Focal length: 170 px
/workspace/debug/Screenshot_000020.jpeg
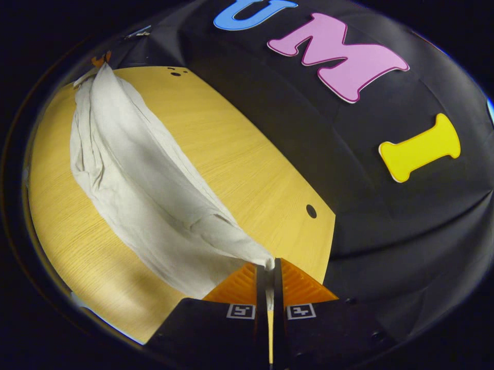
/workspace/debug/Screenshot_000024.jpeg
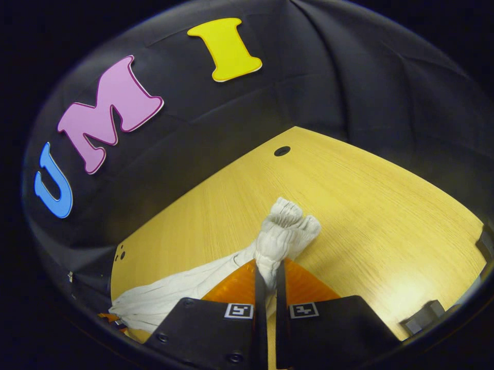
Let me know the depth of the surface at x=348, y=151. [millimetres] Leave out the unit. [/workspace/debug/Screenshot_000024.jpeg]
357
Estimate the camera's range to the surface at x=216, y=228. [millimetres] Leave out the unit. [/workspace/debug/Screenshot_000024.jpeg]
380
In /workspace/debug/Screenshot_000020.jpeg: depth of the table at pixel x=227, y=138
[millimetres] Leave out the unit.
487
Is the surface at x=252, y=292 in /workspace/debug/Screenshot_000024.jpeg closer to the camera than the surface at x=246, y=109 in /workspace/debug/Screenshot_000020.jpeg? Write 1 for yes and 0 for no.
1
